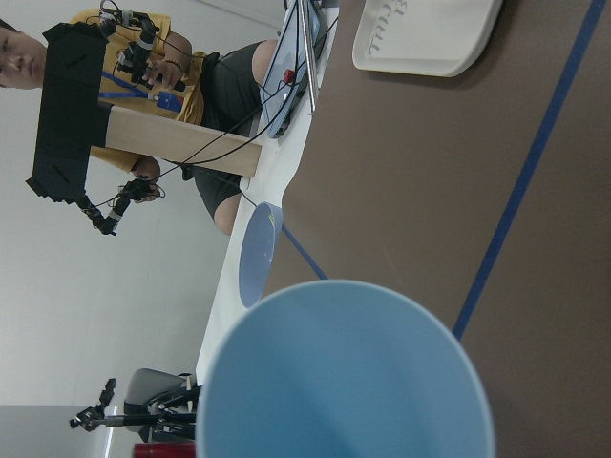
Query: What is the distance between the camera and pixel (411, 249)?
Options: 0.379 m | 0.217 m
Result: 0.379 m
Query: What is the distance between the camera and pixel (396, 155)?
Options: 0.125 m | 0.779 m | 0.423 m | 0.230 m
Result: 0.423 m
Query: What is the distance between the camera and pixel (155, 130)?
Options: 1.875 m | 1.133 m
Result: 1.133 m
Query: What is the distance between the camera and pixel (529, 420)?
Options: 0.380 m | 0.254 m
Result: 0.254 m
